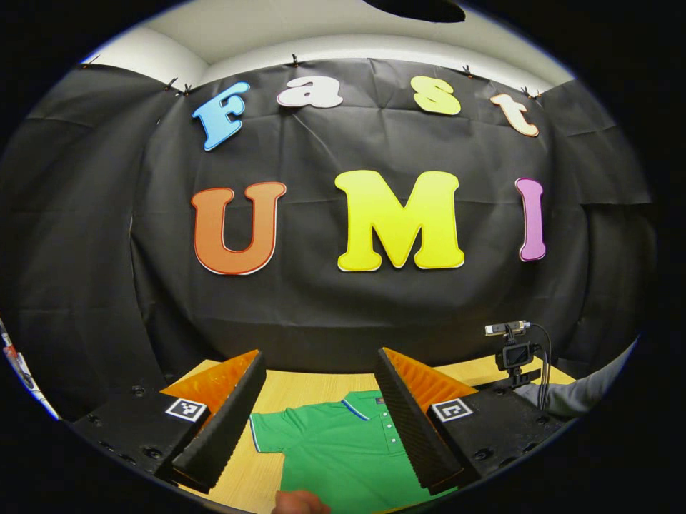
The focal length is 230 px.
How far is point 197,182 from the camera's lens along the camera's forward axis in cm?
61.7

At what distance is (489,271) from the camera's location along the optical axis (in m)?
0.53

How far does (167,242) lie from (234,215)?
0.830 ft

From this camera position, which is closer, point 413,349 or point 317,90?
point 413,349

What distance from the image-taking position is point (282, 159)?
0.62 meters

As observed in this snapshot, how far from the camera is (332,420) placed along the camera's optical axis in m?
0.34

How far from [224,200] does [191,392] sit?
655mm

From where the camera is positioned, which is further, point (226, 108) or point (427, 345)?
point (226, 108)

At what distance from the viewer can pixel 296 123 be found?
61.9cm

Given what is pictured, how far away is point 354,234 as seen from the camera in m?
0.57

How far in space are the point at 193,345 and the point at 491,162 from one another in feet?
3.92

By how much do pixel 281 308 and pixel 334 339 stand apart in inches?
6.62

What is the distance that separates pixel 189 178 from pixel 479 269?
955 millimetres

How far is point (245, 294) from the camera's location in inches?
22.51

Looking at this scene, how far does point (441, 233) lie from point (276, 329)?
524 millimetres

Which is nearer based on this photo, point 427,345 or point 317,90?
point 427,345

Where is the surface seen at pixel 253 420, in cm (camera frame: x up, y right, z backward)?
(-37.9, -17.3, -32.2)

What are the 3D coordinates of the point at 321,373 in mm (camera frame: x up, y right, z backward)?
(-378, -54, -573)

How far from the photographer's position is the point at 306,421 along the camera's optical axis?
0.34 m

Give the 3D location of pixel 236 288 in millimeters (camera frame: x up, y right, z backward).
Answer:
(-97, -292, -573)

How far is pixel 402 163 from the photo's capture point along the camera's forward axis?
595 millimetres
